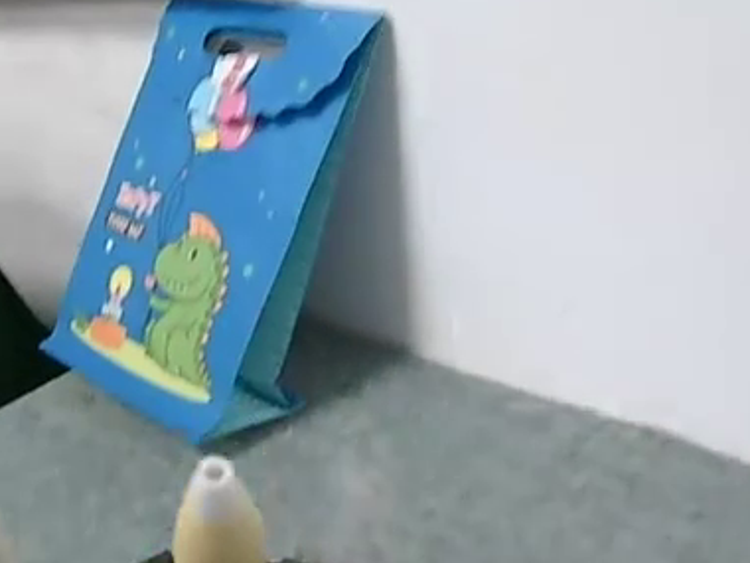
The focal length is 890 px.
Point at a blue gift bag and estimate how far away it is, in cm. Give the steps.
Position in the image: (208, 216)
Edges: (159, 422), (256, 2)
Apparent size = sqrt((256 - 159)^2 + (422 - 2)^2) = 431 px
Actual size: about 29.1 cm
Depth = focal length * actual size / apparent size = 890 * 29.1 / 431 = 60.1 cm
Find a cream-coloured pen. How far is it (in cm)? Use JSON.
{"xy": [220, 552], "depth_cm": 11.8}
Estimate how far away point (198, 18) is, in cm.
64.4
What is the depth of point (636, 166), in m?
0.431
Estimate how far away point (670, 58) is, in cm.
39.7
